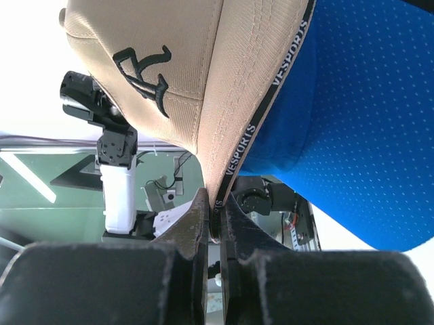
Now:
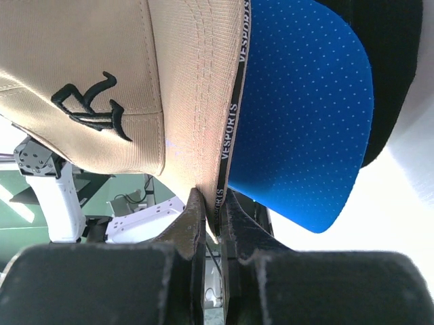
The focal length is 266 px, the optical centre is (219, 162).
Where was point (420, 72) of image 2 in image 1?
out of view
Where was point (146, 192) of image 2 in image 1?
[175, 179]
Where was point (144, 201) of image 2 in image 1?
[173, 187]
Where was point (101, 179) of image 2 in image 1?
hidden
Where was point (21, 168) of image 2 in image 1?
[82, 154]
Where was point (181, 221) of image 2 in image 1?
on the gripper
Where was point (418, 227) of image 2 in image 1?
out of view
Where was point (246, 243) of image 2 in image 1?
on the gripper
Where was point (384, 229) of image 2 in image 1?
out of view
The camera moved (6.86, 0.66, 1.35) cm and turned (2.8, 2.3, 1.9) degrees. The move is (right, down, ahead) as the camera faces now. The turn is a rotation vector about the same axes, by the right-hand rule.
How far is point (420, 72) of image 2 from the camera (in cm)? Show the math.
Match in image 1: out of view, so can't triangulate
Depth ~ 17.1 cm
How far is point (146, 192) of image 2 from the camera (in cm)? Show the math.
Match in image 1: (175, 179)
Lens distortion: small
Without the rotation = (175, 179) rotated by (-2.8, -2.3, -1.9) degrees = (165, 194)
Parallax in x = 165 - 146 = 19 px
Pixels from centre = 165 - 219 = -54 px
Depth = (focal length * move right - pixels from centre * move ahead) / parallax = (266 * 6.86 - (-54) * 1.35) / 19 = (1824.76 - (-72.9)) / 19 = 1897.66 / 19 = 99.9 cm
